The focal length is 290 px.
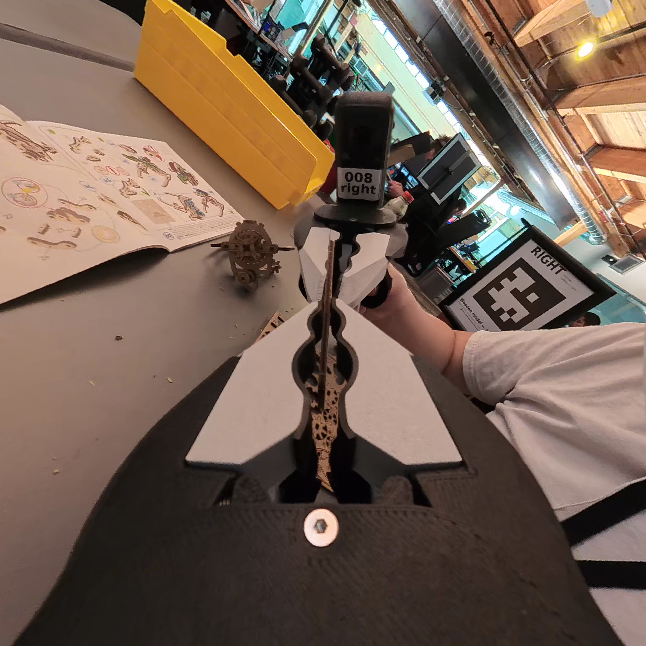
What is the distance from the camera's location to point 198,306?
237mm

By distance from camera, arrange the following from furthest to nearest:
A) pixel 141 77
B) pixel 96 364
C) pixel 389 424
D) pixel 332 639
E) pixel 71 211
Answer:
pixel 141 77, pixel 71 211, pixel 96 364, pixel 389 424, pixel 332 639

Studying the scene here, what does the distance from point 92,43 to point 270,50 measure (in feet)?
16.396

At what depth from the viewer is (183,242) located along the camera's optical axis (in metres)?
0.270

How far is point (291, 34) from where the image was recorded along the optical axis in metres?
4.346

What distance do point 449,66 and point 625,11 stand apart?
2.350m

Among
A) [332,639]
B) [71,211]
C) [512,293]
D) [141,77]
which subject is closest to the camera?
[332,639]

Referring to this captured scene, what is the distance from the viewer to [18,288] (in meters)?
0.154

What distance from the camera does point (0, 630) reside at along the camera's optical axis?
0.307 ft

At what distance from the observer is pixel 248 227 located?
0.276 metres

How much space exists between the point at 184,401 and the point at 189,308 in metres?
0.166

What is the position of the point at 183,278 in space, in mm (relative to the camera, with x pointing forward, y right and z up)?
(246, -117, 37)

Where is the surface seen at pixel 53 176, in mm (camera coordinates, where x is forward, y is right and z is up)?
(198, -180, 97)

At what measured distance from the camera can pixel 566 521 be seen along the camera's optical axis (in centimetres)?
22.8

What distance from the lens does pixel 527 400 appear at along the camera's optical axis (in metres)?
0.330

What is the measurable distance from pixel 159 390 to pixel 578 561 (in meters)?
0.326

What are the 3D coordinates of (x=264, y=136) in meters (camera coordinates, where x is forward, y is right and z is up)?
(0.425, -0.085, 0.270)

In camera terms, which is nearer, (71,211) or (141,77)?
(71,211)

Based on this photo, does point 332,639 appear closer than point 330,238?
Yes

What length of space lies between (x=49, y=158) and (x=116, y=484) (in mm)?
255

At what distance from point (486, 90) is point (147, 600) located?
22.427 feet

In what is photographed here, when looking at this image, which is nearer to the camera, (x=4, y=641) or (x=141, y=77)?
(x=4, y=641)

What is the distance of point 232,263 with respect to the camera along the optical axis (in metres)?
0.289
